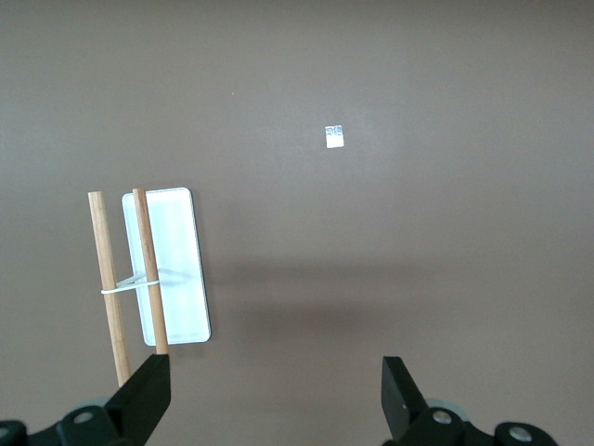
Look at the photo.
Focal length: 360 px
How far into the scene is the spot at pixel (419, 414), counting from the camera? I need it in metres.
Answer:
Maybe 0.110 m.
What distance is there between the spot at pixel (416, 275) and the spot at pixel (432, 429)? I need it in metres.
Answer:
Roughly 0.452 m.
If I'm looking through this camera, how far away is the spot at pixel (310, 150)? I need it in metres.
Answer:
About 0.520 m.
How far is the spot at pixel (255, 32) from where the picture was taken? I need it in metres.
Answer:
Looks like 0.508 m.
